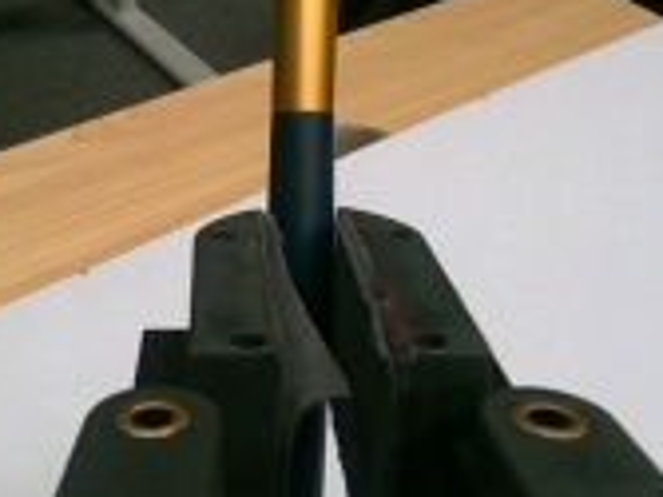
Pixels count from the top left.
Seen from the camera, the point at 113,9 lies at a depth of 177 cm.
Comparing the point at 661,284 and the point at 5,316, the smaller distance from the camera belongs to the point at 5,316.
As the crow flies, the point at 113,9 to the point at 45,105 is 34 cm.
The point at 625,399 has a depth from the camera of 28 cm.
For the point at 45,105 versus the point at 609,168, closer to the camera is the point at 609,168.
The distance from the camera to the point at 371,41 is 47 cm.
